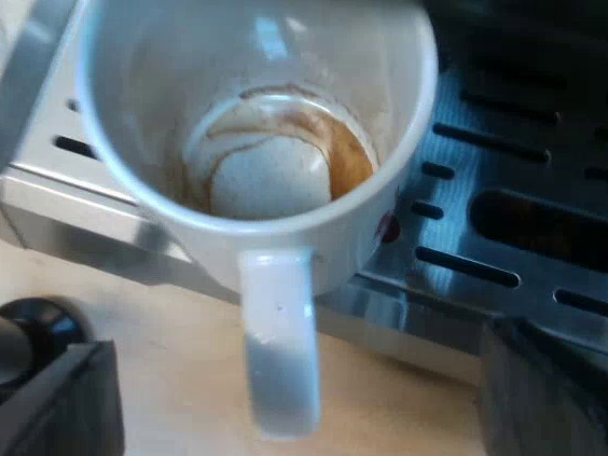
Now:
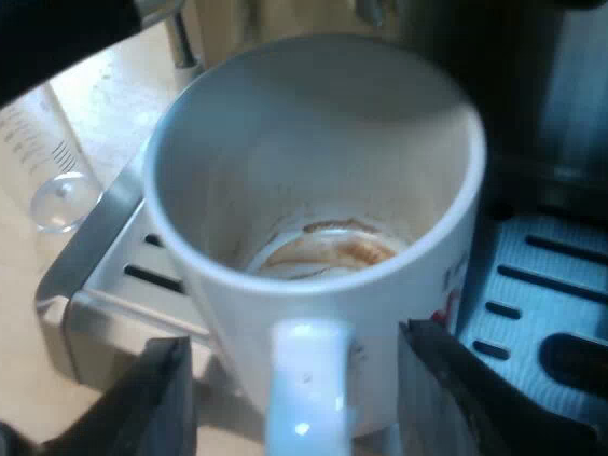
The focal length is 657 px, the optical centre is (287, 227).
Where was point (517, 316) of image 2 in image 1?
[451, 175]
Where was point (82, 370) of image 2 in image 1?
[27, 238]
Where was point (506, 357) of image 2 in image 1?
[440, 216]
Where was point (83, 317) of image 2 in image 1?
[19, 194]
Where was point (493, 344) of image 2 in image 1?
[429, 204]
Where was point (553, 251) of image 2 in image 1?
[486, 106]
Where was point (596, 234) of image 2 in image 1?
[528, 86]
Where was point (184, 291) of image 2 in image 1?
hidden
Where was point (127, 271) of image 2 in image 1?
[58, 142]
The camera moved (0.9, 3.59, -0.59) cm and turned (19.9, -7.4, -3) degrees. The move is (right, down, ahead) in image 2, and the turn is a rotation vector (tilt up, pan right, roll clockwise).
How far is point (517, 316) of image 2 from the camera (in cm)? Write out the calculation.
Same point in image 1: (451, 175)
Lens distortion: small
With the camera's turn undone = (451, 175) rotated by (-19.9, 7.4, 3) degrees = (550, 423)
Parallax in y = 423 - 316 = 107 px
Pixels from centre = 423 - 227 = 196 px
Depth = (focal length · move down - pixels from centre · move ahead) / parallax = (657 · 3.59 - 196 · (-0.59)) / 107 = (2358.63 - (-115.64)) / 107 = 2474.27 / 107 = 23.1 cm
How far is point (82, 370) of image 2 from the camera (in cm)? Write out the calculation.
Same point in image 1: (27, 238)
Lens distortion: small
With the camera's turn undone = (27, 238) rotated by (-19.9, 7.4, 3) degrees = (102, 460)
Parallax in y = 460 - 370 = 90 px
Pixels from centre = 460 - 227 = 233 px
Depth = (focal length · move down - pixels from centre · move ahead) / parallax = (657 · 3.59 - 233 · (-0.59)) / 90 = (2358.63 - (-137.47)) / 90 = 2496.1 / 90 = 27.7 cm
